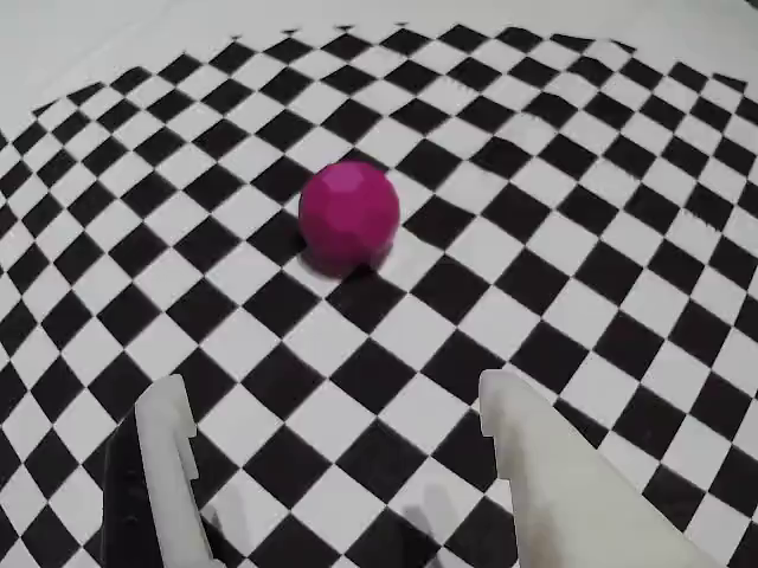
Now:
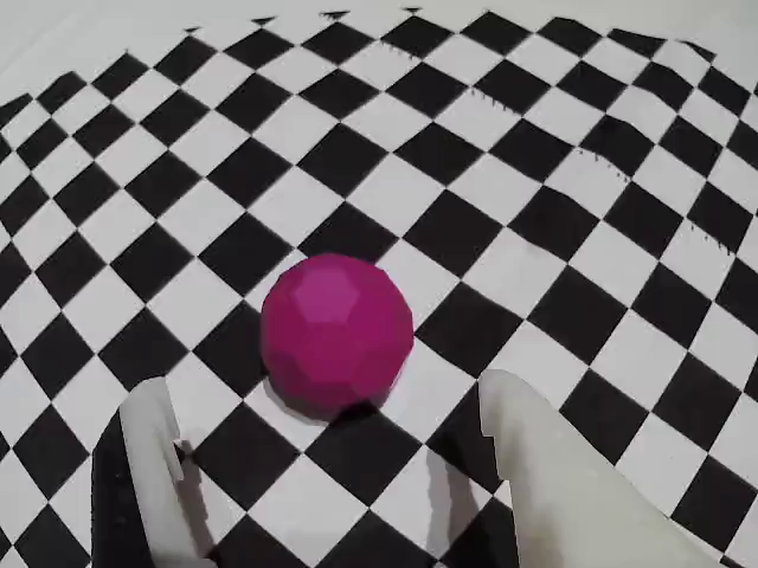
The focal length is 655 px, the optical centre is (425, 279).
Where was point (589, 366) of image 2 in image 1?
[524, 245]
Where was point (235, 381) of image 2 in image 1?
[276, 257]
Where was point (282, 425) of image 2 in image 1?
[309, 281]
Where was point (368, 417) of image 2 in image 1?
[371, 275]
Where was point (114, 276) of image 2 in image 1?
[185, 197]
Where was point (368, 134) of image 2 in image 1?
[370, 105]
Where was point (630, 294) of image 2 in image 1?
[555, 201]
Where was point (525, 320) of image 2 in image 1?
[479, 215]
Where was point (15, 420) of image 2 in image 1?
[101, 297]
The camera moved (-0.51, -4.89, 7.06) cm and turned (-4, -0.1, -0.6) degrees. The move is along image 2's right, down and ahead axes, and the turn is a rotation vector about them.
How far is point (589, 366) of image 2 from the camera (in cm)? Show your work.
Match in image 1: (524, 245)
Lens distortion: small
With the camera's turn undone = (524, 245) rotated by (4, 0.1, 0.6) degrees = (526, 200)
Disparity in y = 200 - 366 = -166 px
Pixels from centre = 200 - 279 = -79 px
Depth = (focal length · move down - pixels from centre · move ahead) / disparity = (655 · (-4.89) - (-79) · 7.06) / (-166) = (-3202.95 - (-557.74)) / (-166) = -2645.21 / (-166) = 15.9 cm
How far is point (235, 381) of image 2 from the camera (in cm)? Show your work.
Match in image 1: (276, 257)
Lens distortion: too large to triangulate
Depth by eye ≈ 15.2 cm
